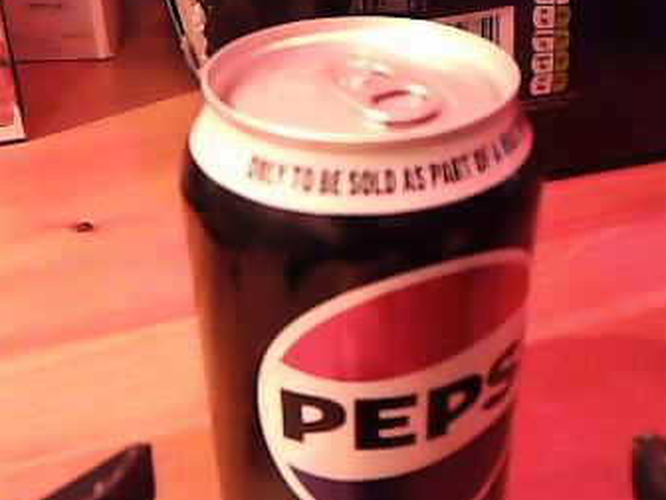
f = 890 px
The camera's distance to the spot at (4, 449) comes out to 239 mm.
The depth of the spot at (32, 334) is 281 mm.
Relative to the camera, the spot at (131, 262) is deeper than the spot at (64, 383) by 53 mm.
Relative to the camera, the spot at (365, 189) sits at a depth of 134 mm.
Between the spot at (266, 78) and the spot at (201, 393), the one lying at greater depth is the spot at (201, 393).
